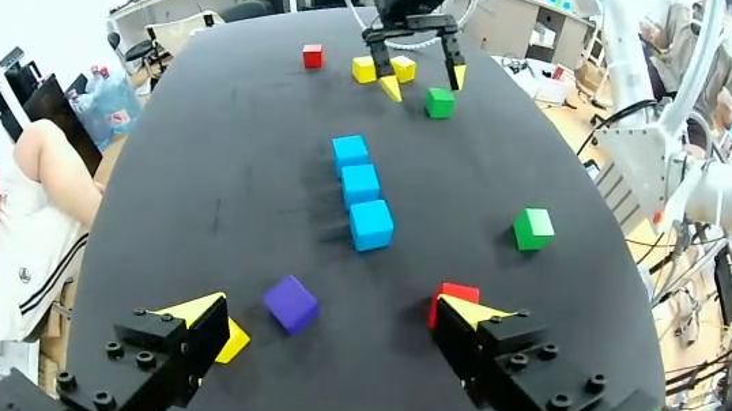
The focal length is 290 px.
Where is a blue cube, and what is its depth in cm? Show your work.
Location: (373, 227)
Edge pixels: (367, 201), (376, 248)
Span in the image = √((376 − 367)² + (248 − 201)²) = 48 px
Actual span ≈ 4.0 cm
Distance = focal length × actual span ÷ span in the image = 290 × 4.0 ÷ 48 = 24.2 cm
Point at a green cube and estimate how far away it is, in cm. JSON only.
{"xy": [532, 227], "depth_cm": 21.7}
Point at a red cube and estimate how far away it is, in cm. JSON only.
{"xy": [312, 52], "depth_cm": 42.4}
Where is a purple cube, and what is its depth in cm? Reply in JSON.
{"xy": [294, 306], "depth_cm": 19.0}
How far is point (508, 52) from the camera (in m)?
1.61
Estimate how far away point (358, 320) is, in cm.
20.9
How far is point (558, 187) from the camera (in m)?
0.28
